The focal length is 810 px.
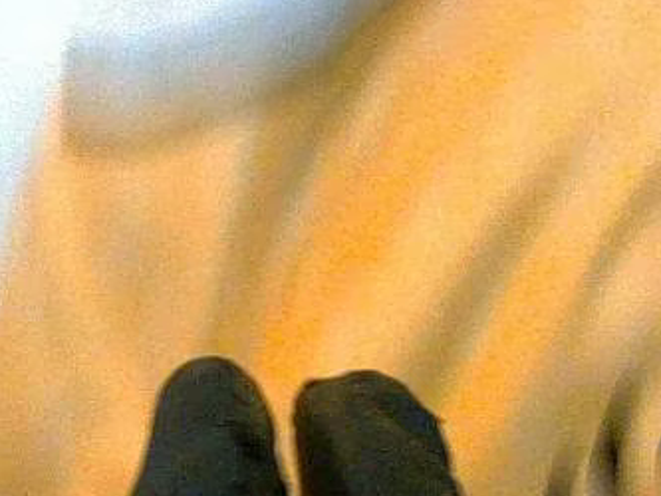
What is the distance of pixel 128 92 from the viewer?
20.2cm

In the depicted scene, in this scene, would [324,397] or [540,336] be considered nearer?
[324,397]

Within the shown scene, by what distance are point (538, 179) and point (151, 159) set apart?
8.8 cm

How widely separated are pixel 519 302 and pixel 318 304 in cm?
4.1

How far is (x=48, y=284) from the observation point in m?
0.183

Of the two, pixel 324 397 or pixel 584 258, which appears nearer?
pixel 324 397

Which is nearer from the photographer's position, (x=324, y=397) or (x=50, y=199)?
(x=324, y=397)

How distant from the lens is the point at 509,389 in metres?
0.165

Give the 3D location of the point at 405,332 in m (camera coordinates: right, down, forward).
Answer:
(0.015, 0.018, 0.170)

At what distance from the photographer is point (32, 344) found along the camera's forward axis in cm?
18.1

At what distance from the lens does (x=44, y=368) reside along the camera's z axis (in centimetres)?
17.9

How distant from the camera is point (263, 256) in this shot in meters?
0.180

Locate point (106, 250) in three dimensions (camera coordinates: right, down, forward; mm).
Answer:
(-53, 1, 185)

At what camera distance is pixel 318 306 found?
0.175 m

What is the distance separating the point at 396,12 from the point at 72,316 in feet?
0.346

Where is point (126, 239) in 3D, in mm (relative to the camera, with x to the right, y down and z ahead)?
(-48, -2, 185)

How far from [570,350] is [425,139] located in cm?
5.6

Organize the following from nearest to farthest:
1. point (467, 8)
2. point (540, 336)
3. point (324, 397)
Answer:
point (324, 397) < point (540, 336) < point (467, 8)

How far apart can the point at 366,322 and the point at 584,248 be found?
0.047 metres

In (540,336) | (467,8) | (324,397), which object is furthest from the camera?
(467,8)

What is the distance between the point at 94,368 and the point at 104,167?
1.94 inches

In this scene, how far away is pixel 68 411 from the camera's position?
0.581ft

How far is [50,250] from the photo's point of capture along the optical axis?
18.6 centimetres
